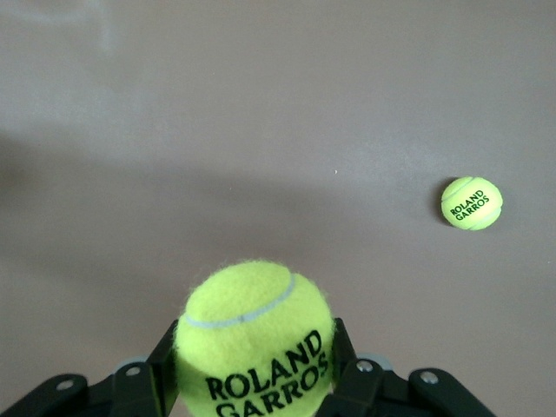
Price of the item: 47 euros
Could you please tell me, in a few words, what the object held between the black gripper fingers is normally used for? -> Playing tennis
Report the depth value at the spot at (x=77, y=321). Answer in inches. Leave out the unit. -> 23.1
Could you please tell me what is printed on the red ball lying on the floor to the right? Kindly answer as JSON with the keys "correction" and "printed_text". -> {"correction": "The ball on the right is yellow-green, not red.", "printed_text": "ROLAND GARROS"}
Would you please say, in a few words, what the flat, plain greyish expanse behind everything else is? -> A smooth greyish surface
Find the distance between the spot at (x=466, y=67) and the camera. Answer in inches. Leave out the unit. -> 17.5
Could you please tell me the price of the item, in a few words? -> 47 euros
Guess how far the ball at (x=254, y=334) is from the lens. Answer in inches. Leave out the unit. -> 4.5
